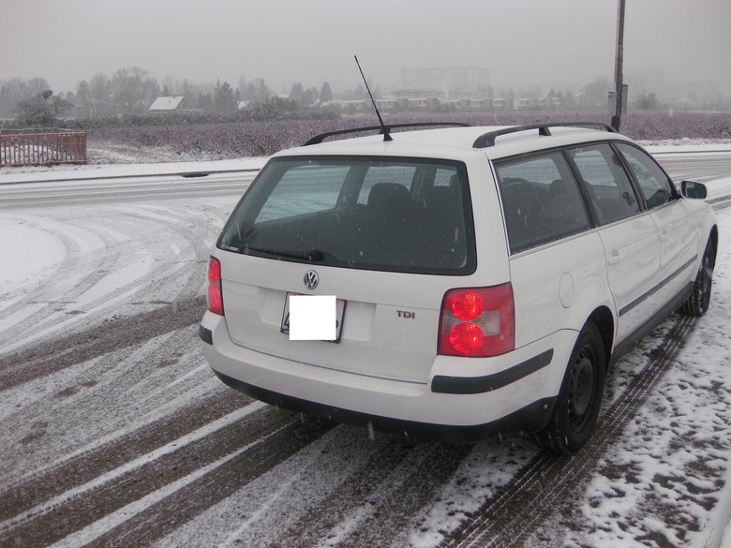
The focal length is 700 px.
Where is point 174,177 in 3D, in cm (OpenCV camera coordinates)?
(-578, -292, 2117)

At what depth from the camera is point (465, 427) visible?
2980mm

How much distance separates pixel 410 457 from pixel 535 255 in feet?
4.17

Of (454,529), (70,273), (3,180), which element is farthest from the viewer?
(3,180)

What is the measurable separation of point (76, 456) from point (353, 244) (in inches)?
75.5

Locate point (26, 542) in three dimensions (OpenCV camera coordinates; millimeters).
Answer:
(-1420, 1127, 2928)

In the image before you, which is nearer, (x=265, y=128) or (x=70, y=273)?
(x=70, y=273)

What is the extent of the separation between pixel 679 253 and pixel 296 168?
9.65ft

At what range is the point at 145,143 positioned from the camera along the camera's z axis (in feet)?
120

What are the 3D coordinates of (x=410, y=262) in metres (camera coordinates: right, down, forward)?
(0.20, -0.05, 3.00)

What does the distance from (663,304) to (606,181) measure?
113cm

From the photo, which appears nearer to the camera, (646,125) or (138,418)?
(138,418)

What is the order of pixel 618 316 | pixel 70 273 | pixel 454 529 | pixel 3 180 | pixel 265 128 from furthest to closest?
pixel 265 128 > pixel 3 180 > pixel 70 273 > pixel 618 316 > pixel 454 529

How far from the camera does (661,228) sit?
180 inches

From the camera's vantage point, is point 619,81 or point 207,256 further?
point 619,81

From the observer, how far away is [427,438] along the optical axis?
3045 millimetres

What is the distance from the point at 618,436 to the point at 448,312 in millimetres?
1562

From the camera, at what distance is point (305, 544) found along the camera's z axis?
9.43 feet

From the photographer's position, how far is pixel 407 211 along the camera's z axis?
3156mm

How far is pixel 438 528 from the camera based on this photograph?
9.77 feet

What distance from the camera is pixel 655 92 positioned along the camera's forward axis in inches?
2514

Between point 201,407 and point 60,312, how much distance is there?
2948mm

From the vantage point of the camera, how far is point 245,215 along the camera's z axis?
3723 mm
